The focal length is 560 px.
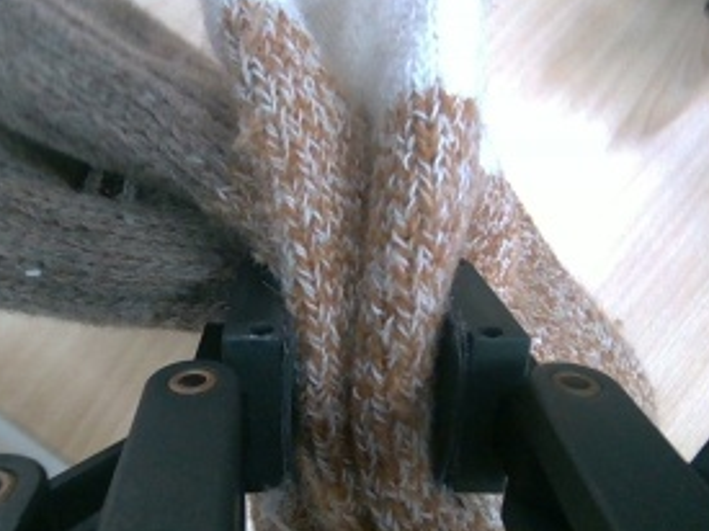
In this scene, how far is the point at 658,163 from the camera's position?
286 mm

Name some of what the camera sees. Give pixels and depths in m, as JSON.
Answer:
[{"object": "grey-brown sock", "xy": [37, 225], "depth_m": 0.098}, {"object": "folded tan sock", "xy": [359, 210], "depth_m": 0.088}]

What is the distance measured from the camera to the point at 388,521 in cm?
8.4

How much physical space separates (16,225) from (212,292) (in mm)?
38

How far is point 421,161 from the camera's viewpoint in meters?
0.083

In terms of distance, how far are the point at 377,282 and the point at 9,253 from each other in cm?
6.8

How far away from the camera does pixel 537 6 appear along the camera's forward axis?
0.897 feet

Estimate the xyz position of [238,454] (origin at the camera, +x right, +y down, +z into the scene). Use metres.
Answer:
(-0.013, 0.021, 0.060)

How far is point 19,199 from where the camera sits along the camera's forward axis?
97 millimetres

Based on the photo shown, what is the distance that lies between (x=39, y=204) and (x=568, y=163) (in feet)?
0.794

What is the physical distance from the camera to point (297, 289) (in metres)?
0.085

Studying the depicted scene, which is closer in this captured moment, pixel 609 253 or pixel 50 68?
pixel 50 68

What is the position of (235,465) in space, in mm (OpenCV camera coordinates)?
(-13, 21, 58)

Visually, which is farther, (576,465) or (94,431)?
(94,431)

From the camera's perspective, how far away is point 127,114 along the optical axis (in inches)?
3.65

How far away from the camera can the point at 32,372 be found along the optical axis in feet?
0.766

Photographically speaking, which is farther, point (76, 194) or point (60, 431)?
point (60, 431)
